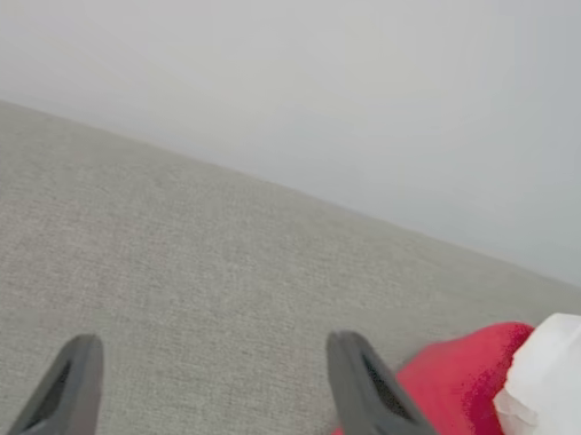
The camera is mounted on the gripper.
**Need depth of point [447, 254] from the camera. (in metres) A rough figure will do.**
0.41

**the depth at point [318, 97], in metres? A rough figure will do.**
0.57

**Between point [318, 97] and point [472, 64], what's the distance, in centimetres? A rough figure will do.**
15

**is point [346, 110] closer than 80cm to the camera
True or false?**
true

